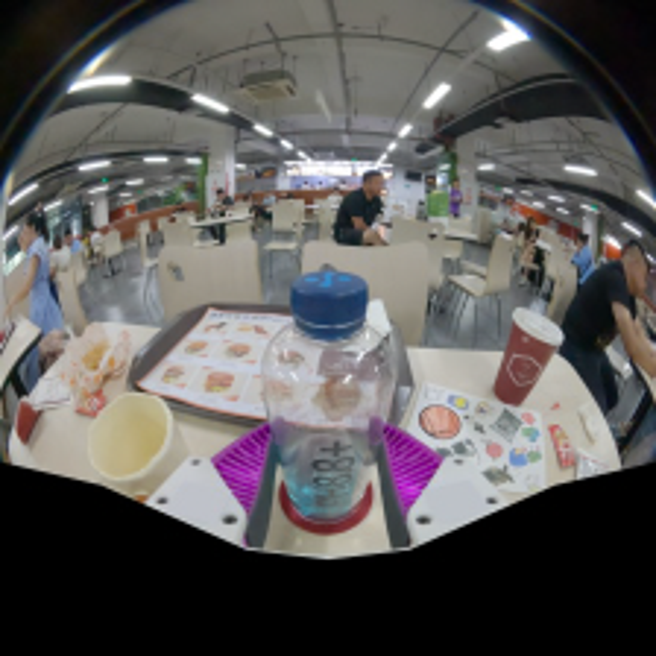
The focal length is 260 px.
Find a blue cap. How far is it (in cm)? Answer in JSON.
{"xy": [329, 300], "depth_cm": 8.2}
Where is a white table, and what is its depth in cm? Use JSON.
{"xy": [470, 376], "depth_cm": 36.2}
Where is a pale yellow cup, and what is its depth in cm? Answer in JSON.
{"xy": [127, 440], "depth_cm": 16.1}
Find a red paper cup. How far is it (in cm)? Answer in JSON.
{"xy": [528, 355], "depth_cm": 25.5}
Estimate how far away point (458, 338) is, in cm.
187.1
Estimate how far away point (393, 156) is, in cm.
603.3
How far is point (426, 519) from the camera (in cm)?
5.8
